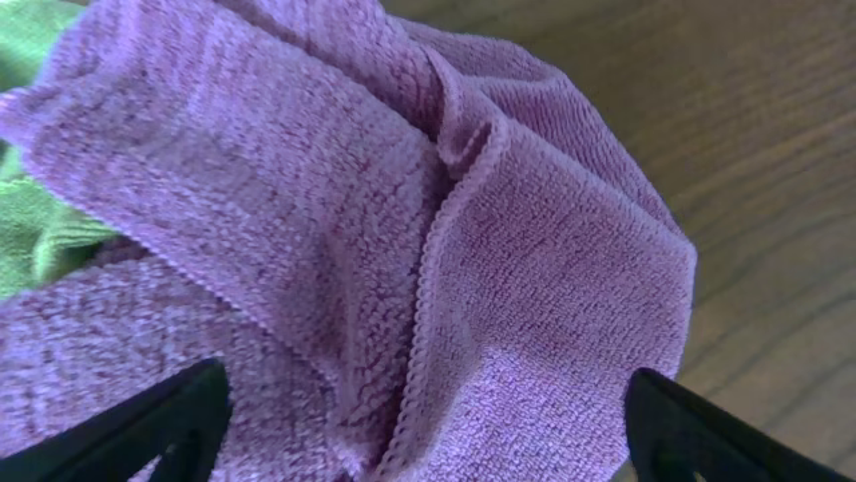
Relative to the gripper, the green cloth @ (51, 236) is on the left.
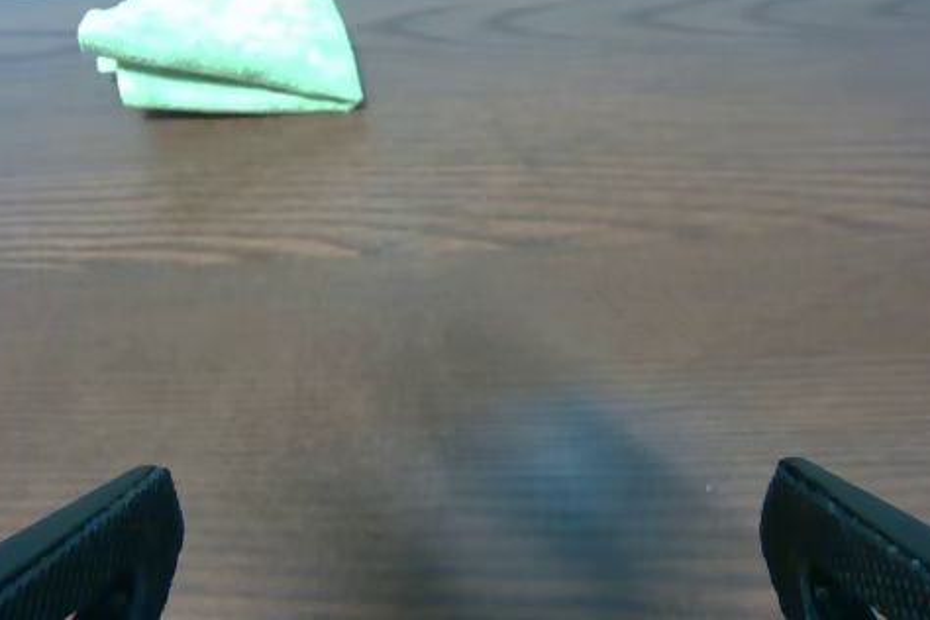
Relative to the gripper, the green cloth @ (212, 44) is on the left.
